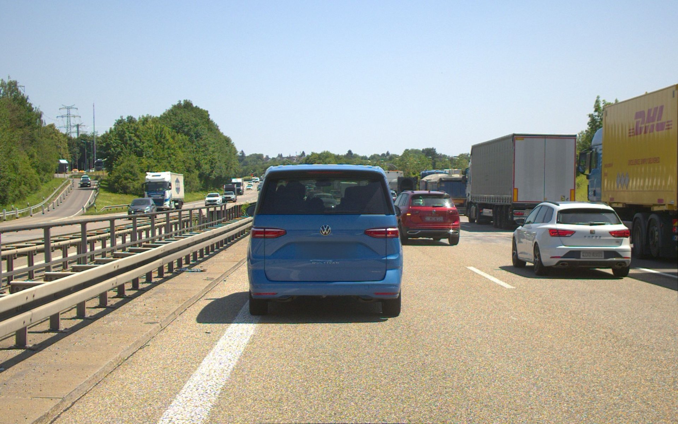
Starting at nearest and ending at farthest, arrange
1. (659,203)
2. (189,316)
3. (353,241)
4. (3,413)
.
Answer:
(3,413) → (353,241) → (189,316) → (659,203)

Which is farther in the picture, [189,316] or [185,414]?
[189,316]

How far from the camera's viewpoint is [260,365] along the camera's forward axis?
10.9 m

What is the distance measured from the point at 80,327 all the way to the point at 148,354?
73.3 inches

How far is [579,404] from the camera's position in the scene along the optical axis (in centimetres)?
898

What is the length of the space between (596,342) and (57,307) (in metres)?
5.55

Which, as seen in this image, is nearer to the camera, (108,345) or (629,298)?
(108,345)

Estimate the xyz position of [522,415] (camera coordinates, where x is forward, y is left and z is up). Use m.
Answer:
(8.46, -1.30, -1.44)

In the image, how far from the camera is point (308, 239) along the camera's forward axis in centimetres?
1395

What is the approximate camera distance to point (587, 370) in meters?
10.7

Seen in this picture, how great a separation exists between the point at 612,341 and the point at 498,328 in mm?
1544

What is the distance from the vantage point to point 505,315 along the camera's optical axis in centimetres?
1534

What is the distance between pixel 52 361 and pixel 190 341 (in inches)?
93.7

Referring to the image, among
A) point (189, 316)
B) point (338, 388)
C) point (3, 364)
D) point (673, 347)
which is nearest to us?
point (338, 388)

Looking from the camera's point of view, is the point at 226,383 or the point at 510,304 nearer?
the point at 226,383

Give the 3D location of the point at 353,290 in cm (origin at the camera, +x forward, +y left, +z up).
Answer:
(1389, -19, -94)

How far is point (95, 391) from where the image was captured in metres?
9.31

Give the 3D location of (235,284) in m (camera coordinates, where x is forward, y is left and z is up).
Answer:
(20.39, 1.70, -1.28)

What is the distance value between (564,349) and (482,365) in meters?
1.50

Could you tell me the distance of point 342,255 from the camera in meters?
14.1

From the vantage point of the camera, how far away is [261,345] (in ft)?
40.4

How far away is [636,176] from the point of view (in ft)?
100

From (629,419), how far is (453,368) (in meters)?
2.63
